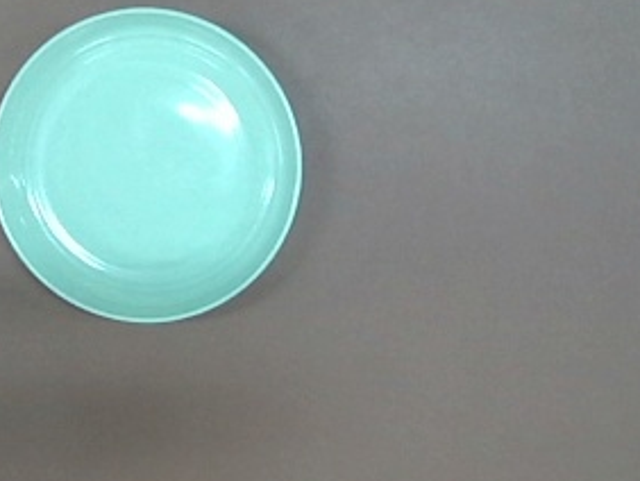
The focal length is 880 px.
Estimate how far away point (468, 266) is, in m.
0.582
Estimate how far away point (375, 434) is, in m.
0.598
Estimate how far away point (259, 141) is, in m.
0.569
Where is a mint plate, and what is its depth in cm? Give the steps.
Position in the image: (144, 162)
Edges: (146, 7), (146, 323)
Size in pixels = 323 - 7 = 316 px
True size ≈ 20.0 cm
Distance = focal length · true size / size in pixels = 880 · 20.0 / 316 = 55.7 cm
